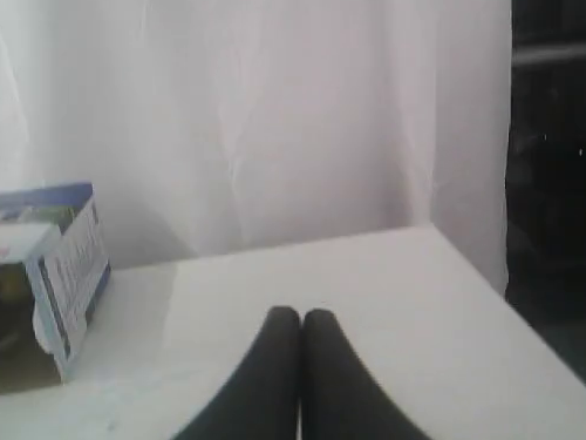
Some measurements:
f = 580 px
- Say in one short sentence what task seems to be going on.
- No clear task is visible yet; the gripper is just held over a mostly empty white table.
- How far does the camera sit from the surface at (424, 312) (mm)? No need to be exact.
- Maybe 594 mm.
- Estimate depth: the surface at (294, 336). Answer in mm. No need to be exact.
- Looks like 101 mm.
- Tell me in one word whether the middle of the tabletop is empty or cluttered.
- Empty
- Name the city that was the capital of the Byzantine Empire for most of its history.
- Constantinople
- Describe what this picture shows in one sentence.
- A dark gripper points over a white table with box-like items at the left edge, a pale translucent curtain behind it and a dark area at the right.
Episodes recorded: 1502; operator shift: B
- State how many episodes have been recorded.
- 1502 episodes have been recorded.
- please estimate depth for the box at (11, 288)
Answer in mm. No need to be exact.
- Depth: 515 mm.
